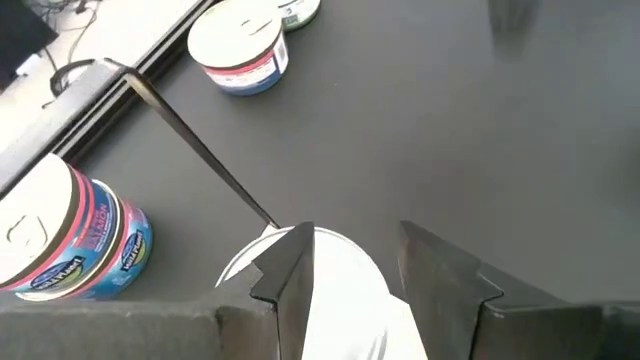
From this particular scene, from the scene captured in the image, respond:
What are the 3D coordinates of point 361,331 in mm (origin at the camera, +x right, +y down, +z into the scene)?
(15, 56, 123)

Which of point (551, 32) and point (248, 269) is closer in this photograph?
point (248, 269)

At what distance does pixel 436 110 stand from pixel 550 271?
0.477ft

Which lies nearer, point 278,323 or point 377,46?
point 278,323

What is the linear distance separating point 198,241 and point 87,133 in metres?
0.163

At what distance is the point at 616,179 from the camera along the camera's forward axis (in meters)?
0.228

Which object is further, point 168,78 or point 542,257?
point 168,78

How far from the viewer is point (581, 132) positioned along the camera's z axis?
0.810 ft

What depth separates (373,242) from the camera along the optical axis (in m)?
0.235

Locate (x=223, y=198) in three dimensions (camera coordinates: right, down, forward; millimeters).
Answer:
(-82, 13, 268)

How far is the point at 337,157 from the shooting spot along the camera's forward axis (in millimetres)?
269

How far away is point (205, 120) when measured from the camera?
30.8cm

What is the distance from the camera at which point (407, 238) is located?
0.299ft

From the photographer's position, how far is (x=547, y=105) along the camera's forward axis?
26.0cm

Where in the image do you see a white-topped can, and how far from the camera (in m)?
(335, 291), 0.129 m

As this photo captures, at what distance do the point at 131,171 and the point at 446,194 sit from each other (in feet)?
0.897

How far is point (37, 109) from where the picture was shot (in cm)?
163.5

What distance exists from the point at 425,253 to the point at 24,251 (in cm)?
21.5
